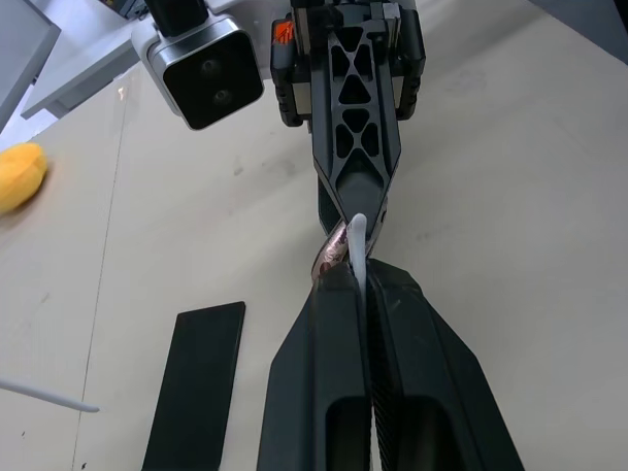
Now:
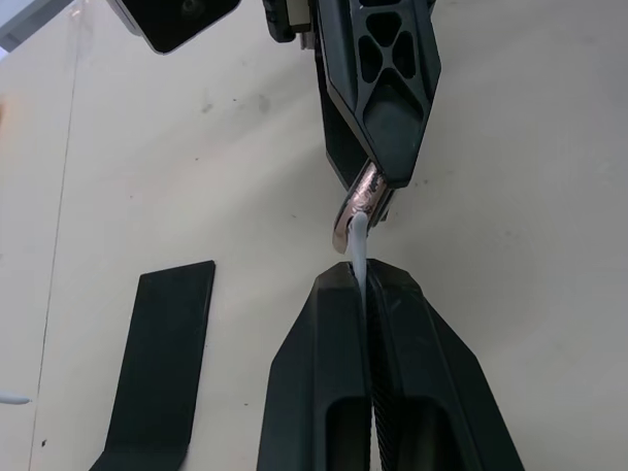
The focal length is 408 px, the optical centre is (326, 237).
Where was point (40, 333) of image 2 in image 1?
[83, 367]
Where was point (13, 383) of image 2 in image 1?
[57, 412]
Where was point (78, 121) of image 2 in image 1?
[122, 180]
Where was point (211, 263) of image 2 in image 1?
[242, 303]
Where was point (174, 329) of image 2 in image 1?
[208, 361]
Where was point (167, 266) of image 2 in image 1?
[201, 307]
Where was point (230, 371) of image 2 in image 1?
[257, 398]
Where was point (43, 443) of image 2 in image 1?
[84, 466]
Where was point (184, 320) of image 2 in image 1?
[216, 353]
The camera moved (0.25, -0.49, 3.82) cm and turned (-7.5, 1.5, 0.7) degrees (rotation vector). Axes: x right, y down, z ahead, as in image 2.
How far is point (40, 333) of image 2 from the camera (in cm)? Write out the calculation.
Match in image 1: (83, 367)
Lens distortion: small
With the camera's turn undone = (83, 367) rotated by (7.5, -1.5, -0.7) degrees = (78, 315)
Disparity in x = 78 - 40 = 38 px
Pixels from centre = 78 - 326 = -248 px
Depth = (focal length * move right - pixels from centre * move ahead) / disparity = (408 * 0.25 - (-248) * 3.82) / 38 = (102 - (-947.36)) / 38 = 1049.36 / 38 = 27.6 cm
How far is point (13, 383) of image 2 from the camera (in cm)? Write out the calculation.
Match in image 1: (57, 412)
Lens distortion: small
With the camera's turn undone = (57, 412) rotated by (7.5, -1.5, -0.7) degrees = (56, 357)
Disparity in x = 56 - 13 = 43 px
Pixels from centre = 56 - 326 = -270 px
Depth = (focal length * move right - pixels from centre * move ahead) / disparity = (408 * 0.25 - (-270) * 3.82) / 43 = (102 - (-1031.4)) / 43 = 1133.4 / 43 = 26.4 cm
